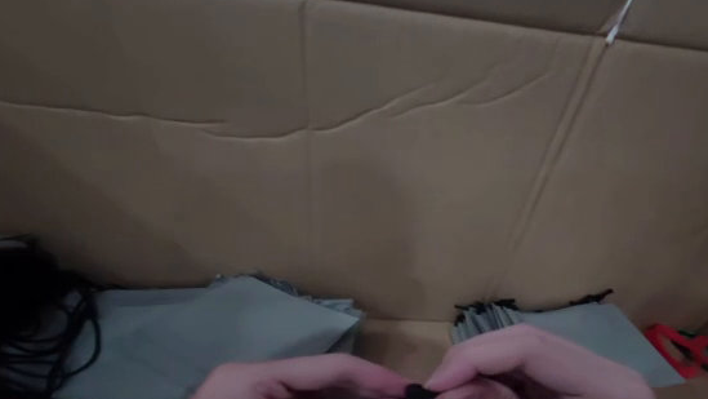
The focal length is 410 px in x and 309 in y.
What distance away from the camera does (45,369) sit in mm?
388

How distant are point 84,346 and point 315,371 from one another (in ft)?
1.260

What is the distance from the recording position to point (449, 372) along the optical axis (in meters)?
0.141

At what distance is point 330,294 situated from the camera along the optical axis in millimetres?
555

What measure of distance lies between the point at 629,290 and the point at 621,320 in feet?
0.258

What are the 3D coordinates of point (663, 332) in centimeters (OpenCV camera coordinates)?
(48.6, 25.9, 53.9)

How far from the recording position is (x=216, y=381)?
144 millimetres

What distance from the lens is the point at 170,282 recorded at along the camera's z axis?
22.03 inches

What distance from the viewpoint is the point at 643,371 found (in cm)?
36.6

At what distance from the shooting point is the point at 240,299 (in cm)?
48.4

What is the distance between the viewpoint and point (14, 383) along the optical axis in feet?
1.198

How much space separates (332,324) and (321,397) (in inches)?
10.51

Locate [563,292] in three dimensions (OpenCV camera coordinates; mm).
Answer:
(300, 167, 538)

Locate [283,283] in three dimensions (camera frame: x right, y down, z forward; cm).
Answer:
(-9.5, 14.4, 54.3)

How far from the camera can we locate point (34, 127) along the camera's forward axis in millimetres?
463

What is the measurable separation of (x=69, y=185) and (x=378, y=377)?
0.457 metres

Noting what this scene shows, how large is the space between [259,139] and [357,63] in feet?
0.417
